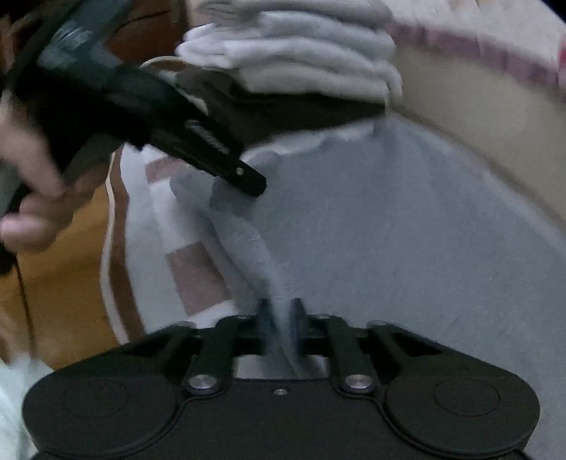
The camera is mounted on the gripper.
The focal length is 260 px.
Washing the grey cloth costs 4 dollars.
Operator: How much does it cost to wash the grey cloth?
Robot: Washing the grey cloth costs 4 dollars.
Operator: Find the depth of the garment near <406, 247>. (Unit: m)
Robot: About 0.198 metres.
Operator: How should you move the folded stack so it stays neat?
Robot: Support it from underneath, keeping it level.
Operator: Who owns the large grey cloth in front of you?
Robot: I can't tell from the photo who owns the grey cloth.
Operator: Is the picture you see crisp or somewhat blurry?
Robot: Somewhat blurry.
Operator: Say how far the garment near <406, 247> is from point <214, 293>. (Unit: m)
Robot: That's roughly 0.155 metres.
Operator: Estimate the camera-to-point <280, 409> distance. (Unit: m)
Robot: 0.048 metres or so.
